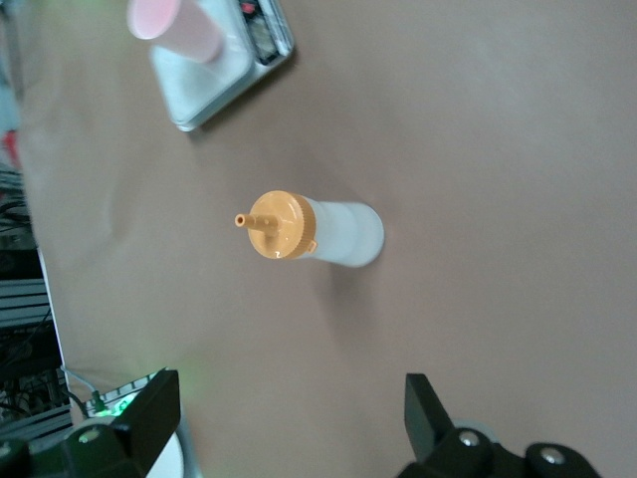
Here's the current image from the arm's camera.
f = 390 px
**Which of the two, pixel (50, 60) or pixel (126, 449), is further from the camera? Use a full sentence.**
In terms of distance to the camera, between pixel (50, 60) and pixel (126, 449) the larger belongs to pixel (50, 60).

**Which of the two, pixel (215, 387) or pixel (538, 17), is further from the camera? Use a full sentence.**
In terms of distance to the camera, between pixel (215, 387) and pixel (538, 17) the larger belongs to pixel (215, 387).

**Which of the two, pixel (384, 375) or pixel (536, 138), is further from the camera? Use a full sentence.**
In terms of distance to the camera, between pixel (384, 375) and pixel (536, 138) the larger belongs to pixel (384, 375).

**I want to know how far pixel (211, 35) is from the camera. Use a full sentence.**
From the viewpoint of this photo, pixel (211, 35) is 471 millimetres away.

